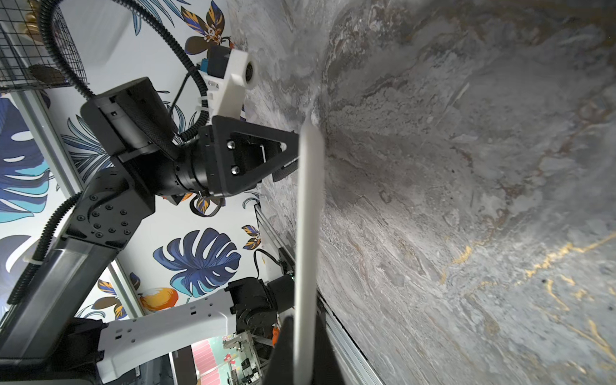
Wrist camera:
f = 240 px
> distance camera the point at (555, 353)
13.4 cm.
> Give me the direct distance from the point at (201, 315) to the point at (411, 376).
34.1 cm.
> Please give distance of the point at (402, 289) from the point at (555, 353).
11.0 cm.
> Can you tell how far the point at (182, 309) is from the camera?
42.8 cm.
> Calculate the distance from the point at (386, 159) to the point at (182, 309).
42.8 cm.
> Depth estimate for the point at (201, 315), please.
41.9 cm.
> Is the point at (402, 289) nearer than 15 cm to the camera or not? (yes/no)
No.
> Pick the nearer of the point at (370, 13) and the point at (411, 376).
The point at (370, 13).
